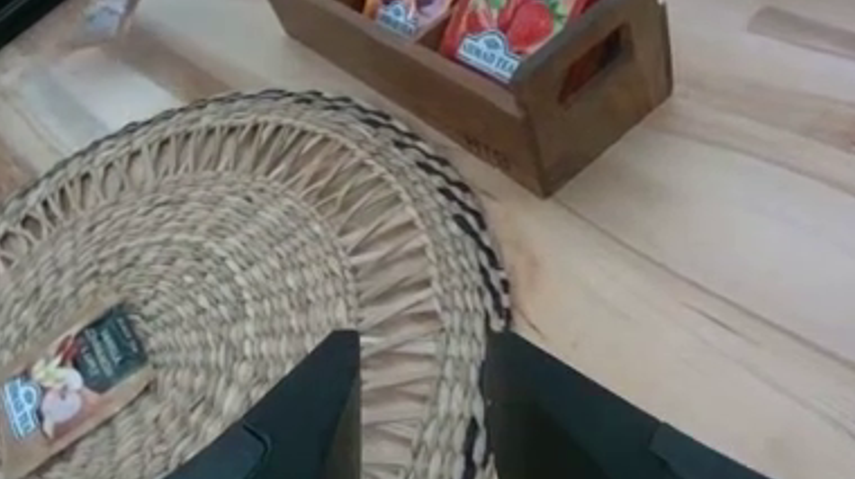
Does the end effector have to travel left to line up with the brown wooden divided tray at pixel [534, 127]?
No

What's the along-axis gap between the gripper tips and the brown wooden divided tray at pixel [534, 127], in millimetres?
About 181 mm along the axis.

